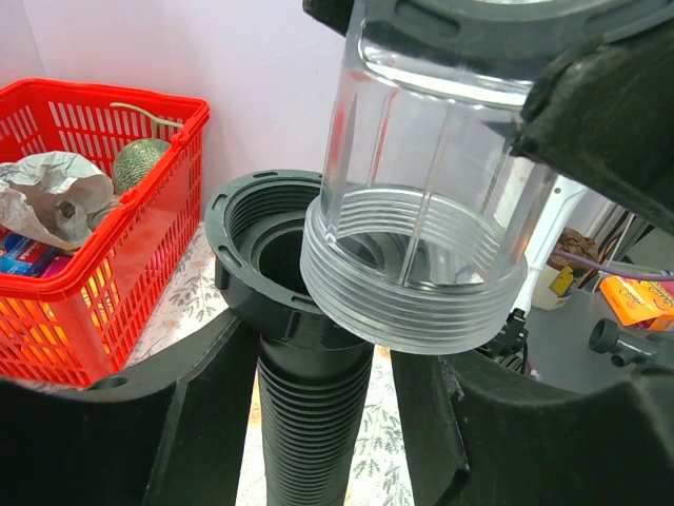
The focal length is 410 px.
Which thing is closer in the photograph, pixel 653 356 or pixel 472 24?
pixel 472 24

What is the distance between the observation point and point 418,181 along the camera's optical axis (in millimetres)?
79

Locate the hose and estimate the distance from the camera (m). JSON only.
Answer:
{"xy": [311, 453], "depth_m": 0.152}

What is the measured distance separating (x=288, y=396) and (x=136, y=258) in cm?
46.8

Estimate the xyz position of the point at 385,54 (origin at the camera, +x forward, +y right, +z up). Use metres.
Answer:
(0.072, 0.010, 0.035)

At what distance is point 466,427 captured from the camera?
2.69 inches

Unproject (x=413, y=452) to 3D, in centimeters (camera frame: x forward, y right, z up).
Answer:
(10.8, 2.2, -5.2)

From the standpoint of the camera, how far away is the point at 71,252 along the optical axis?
643mm

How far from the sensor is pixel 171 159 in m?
0.558

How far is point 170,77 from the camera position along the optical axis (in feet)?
2.259

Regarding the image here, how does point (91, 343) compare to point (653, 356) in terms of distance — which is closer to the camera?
point (91, 343)

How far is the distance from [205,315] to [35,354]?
9.06 inches

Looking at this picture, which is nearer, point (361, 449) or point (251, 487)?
point (251, 487)

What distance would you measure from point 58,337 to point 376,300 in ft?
1.553

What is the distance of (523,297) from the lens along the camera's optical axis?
502 millimetres

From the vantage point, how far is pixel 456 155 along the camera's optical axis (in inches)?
2.86

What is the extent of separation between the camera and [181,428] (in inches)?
2.85

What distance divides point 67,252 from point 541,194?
2.379ft
